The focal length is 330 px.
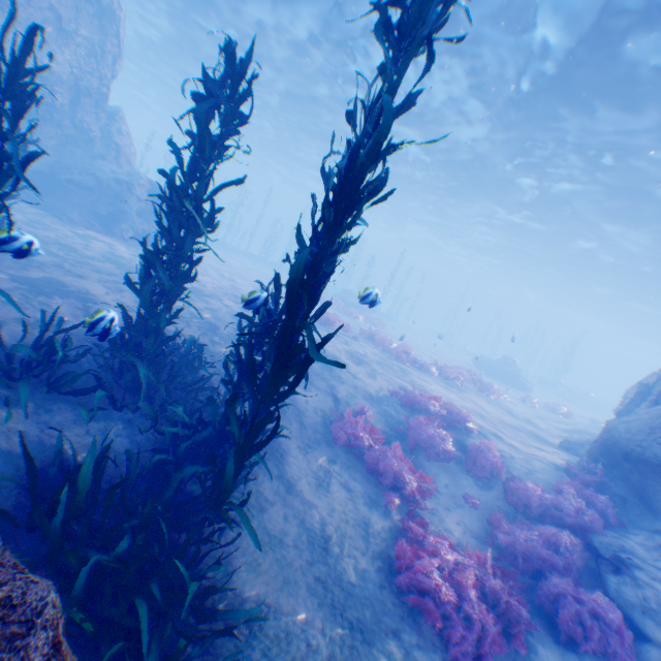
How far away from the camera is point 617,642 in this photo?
522 centimetres

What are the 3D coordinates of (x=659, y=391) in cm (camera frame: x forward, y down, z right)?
(959, 178, 954)

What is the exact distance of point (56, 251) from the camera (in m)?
9.63

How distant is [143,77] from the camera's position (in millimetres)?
33906

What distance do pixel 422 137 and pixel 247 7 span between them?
38.6ft

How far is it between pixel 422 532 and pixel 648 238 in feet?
85.0

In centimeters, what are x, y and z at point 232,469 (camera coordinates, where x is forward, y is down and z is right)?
(385, 162, -114)

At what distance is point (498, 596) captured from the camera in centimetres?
562

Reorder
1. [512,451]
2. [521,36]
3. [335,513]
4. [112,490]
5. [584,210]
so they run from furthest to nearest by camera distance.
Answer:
[584,210], [521,36], [512,451], [335,513], [112,490]

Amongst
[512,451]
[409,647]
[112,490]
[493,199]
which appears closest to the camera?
[112,490]

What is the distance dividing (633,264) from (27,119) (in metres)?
39.0

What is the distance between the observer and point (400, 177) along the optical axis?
29750 mm

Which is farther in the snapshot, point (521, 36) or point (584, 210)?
point (584, 210)

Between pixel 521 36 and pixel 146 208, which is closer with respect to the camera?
pixel 521 36

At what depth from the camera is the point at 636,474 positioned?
7.74 metres

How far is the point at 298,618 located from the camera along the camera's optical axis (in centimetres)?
420

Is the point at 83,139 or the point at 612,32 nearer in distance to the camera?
the point at 612,32

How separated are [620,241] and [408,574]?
93.3ft

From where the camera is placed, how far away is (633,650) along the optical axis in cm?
538

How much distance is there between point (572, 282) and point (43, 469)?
47.6 m

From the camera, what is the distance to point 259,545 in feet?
12.1

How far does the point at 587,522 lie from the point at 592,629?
243 cm

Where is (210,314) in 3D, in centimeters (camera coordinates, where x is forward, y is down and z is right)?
(1038, -50, -378)
